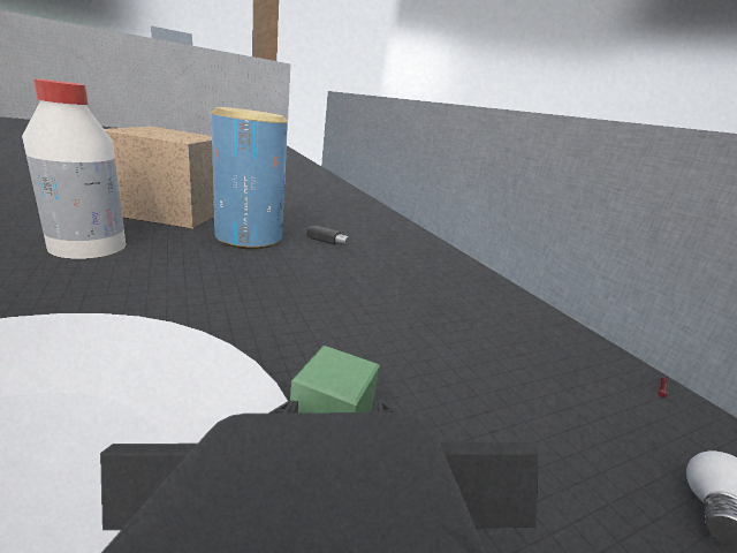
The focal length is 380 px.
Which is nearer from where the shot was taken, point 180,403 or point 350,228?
point 180,403

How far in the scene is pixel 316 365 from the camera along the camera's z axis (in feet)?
0.577

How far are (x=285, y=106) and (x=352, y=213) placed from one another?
29.74 inches

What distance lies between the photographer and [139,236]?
36.1cm

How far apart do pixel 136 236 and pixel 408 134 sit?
23.03 inches

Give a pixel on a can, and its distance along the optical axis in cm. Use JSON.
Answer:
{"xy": [248, 176], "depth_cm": 33.7}

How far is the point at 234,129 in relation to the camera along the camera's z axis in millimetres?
321

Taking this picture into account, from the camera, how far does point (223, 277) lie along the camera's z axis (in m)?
0.310

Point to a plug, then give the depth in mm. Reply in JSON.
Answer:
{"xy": [326, 235], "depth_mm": 410}

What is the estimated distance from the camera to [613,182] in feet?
1.394

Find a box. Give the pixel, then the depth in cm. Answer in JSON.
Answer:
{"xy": [164, 175], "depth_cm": 37.8}

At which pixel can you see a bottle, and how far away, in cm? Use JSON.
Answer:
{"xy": [73, 174], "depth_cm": 28.0}

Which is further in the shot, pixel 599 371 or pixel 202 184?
pixel 202 184

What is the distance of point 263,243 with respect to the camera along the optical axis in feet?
1.213

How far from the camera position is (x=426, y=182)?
743 mm

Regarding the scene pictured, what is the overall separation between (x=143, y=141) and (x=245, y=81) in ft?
2.683

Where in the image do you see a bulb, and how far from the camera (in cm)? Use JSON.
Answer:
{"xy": [716, 492], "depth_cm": 15.8}

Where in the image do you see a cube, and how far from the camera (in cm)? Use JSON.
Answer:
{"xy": [335, 383], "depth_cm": 16.7}

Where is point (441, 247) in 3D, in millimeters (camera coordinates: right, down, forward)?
(88, -35, 459)

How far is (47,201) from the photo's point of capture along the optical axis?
284mm

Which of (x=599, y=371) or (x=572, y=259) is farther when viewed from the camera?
(x=572, y=259)

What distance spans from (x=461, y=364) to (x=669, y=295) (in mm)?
281

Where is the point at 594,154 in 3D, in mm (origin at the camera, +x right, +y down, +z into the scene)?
(262, -141, 442)
